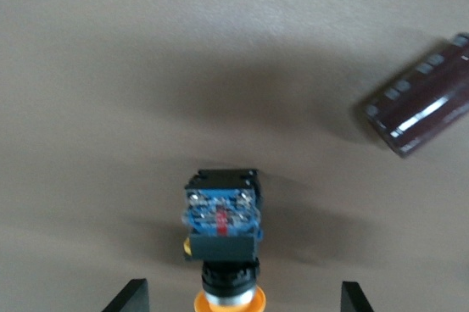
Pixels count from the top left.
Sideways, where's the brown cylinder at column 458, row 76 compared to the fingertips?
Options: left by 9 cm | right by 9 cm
right by 9 cm
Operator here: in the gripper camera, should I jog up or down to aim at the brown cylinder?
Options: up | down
up
